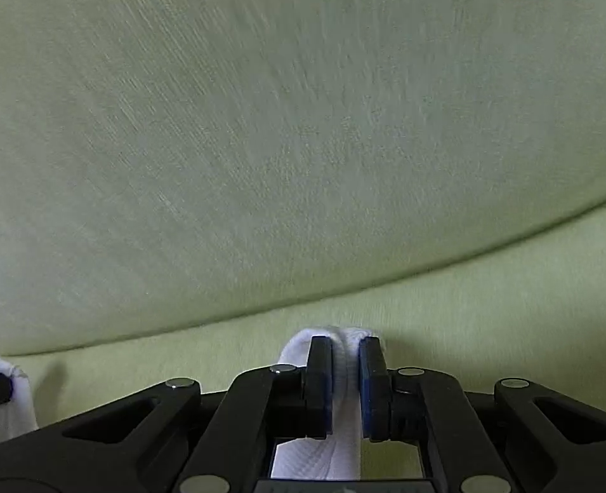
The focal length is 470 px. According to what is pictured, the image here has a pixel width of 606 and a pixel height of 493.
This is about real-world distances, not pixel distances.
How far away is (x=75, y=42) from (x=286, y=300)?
0.16 metres

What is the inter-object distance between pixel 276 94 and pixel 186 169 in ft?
0.17

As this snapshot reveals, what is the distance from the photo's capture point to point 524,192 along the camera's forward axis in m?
0.19

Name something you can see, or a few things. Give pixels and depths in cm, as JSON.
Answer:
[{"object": "sofa", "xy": [351, 65], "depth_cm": 15.6}]

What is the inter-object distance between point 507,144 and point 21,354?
362 millimetres

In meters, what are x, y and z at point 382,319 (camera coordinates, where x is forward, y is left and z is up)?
(0.210, -0.036, -0.033)

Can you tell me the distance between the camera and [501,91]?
16.2 cm

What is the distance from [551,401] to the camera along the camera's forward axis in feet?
0.26

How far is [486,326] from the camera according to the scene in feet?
0.60

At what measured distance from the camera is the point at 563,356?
158 millimetres

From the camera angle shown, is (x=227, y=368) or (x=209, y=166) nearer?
(x=209, y=166)

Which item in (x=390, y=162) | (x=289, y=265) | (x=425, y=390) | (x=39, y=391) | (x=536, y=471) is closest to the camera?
(x=536, y=471)

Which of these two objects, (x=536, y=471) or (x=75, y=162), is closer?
(x=536, y=471)

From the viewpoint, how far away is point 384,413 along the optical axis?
0.320 feet

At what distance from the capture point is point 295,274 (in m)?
0.23

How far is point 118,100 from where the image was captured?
0.17 m

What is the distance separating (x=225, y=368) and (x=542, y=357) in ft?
0.49

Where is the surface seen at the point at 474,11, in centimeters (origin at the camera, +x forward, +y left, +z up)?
(14.0, -5.7, 8.2)
